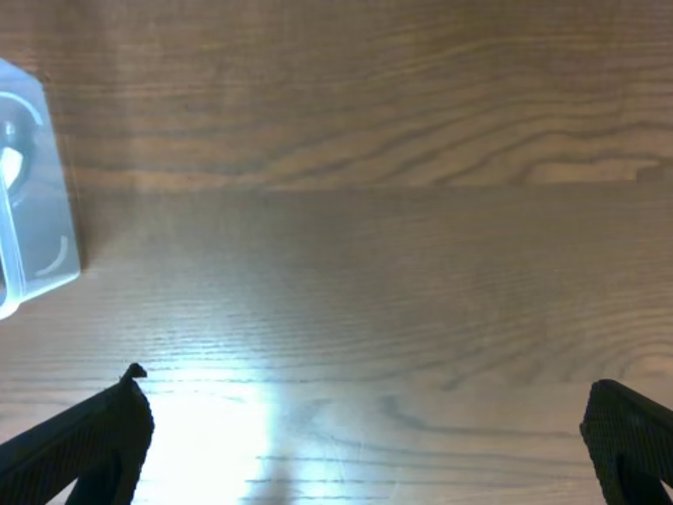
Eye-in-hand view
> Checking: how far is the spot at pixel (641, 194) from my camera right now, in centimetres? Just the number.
38.3
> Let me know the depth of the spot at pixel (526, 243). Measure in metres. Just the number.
0.385
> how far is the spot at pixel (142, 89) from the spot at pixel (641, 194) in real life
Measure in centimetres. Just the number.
43.1
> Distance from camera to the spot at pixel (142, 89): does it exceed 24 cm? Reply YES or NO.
YES
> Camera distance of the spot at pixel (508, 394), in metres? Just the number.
0.398
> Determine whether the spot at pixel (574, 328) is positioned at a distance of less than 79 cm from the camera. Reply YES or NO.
YES
